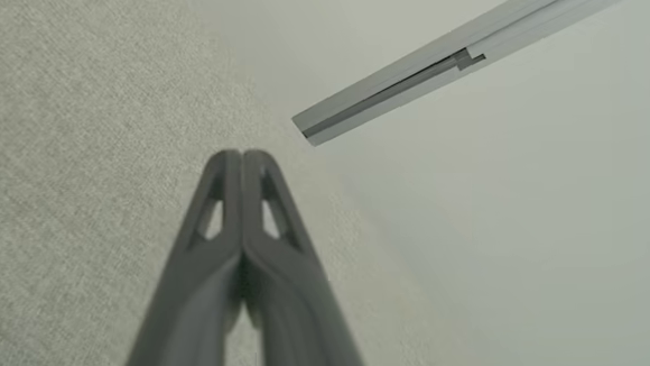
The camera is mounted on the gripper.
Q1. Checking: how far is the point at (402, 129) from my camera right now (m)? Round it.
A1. Somewhere near 0.78 meters.

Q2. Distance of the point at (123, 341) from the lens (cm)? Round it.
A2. The camera is 19 centimeters from the point at (123, 341).

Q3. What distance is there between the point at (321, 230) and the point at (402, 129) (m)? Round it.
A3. approx 0.45 meters

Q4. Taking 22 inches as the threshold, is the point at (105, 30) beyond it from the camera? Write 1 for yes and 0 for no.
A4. 0

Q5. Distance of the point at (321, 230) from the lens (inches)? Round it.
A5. I'd say 14 inches.

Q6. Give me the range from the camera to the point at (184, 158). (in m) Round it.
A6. Around 0.26 meters.

